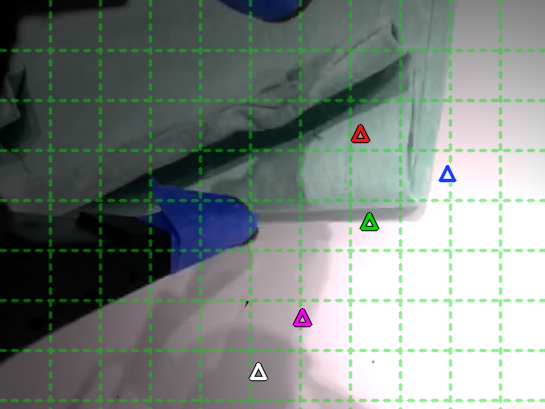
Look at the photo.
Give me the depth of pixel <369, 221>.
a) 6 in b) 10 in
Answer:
a
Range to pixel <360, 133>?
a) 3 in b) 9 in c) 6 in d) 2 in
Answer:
c
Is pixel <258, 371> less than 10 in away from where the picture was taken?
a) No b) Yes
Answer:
b
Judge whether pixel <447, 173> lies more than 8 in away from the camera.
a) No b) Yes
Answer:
a
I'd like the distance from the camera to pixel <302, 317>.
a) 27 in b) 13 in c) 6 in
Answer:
c
